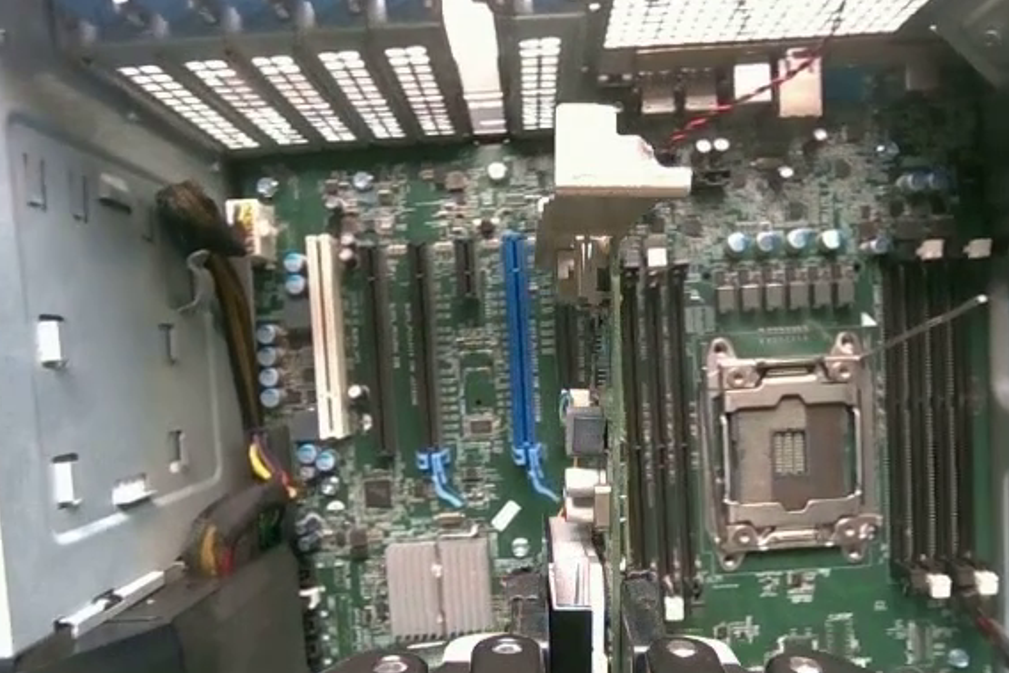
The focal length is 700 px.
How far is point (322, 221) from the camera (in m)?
0.303
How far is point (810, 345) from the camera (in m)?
0.306
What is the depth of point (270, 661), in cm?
25.6
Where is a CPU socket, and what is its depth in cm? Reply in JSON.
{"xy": [787, 419], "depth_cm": 30.5}
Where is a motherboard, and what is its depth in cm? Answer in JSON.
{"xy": [748, 409], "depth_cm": 30.5}
